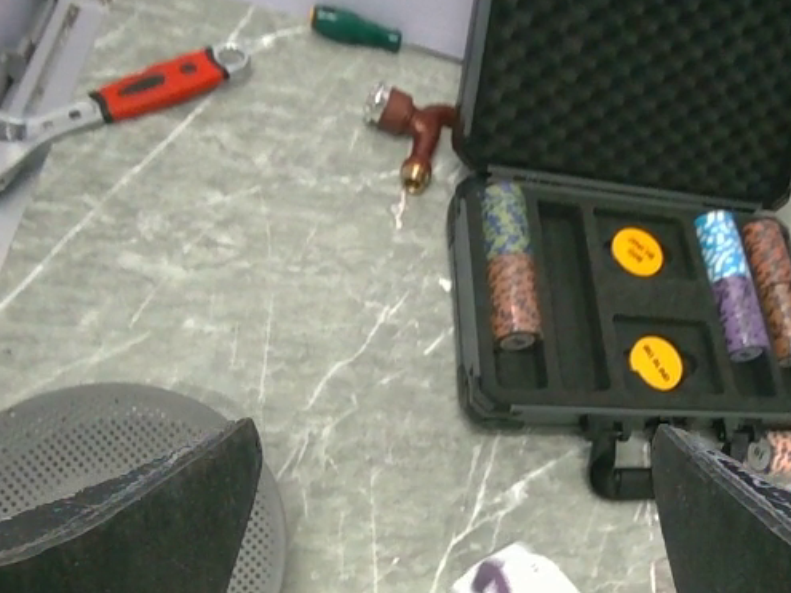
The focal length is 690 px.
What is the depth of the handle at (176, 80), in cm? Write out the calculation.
Real span ≈ 10.3 cm
Edges: (100, 106), (221, 65)
Span in the image = sqrt((221 - 100)^2 + (106 - 65)^2) = 128 px
Distance from the camera = focal length * real span / span in the image = 690 * 10.3 / 128 = 55.5 cm
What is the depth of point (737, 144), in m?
0.655
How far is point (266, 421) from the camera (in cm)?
49.7
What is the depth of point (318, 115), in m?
0.623
